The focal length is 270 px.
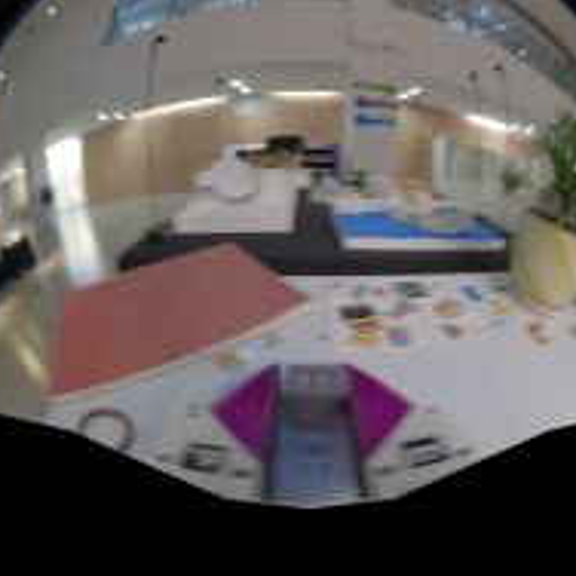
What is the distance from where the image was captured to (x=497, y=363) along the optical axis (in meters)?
0.237

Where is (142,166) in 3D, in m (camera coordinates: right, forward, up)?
(-3.445, 5.053, 2.684)

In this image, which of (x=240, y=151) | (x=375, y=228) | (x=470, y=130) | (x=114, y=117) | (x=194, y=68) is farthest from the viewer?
(x=470, y=130)

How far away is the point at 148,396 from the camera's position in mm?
229

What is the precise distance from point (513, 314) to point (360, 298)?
0.260m

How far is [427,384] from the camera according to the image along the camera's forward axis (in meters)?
0.235

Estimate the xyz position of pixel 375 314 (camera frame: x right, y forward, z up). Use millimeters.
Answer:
(115, 343, -36)

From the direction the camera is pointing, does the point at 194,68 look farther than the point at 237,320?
Yes

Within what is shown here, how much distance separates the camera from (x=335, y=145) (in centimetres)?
471.7

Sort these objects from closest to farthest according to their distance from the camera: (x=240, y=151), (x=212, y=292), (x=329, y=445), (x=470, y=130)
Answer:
1. (x=329, y=445)
2. (x=212, y=292)
3. (x=240, y=151)
4. (x=470, y=130)

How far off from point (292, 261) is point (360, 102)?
3.087 m

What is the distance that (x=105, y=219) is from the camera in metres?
4.185

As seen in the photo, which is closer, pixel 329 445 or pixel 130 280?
pixel 329 445

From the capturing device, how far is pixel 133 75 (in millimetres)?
2313

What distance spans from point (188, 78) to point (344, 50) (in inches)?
84.17

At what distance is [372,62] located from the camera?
2.263 metres

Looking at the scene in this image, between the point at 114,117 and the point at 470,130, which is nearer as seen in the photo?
the point at 114,117

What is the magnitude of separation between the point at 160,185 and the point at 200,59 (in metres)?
3.510

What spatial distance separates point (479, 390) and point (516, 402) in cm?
5.2

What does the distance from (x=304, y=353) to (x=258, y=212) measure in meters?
0.517

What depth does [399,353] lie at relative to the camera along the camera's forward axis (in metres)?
0.277

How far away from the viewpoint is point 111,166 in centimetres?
499.2

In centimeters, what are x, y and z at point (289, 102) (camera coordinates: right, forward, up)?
(-4.1, 431.0, 358.1)
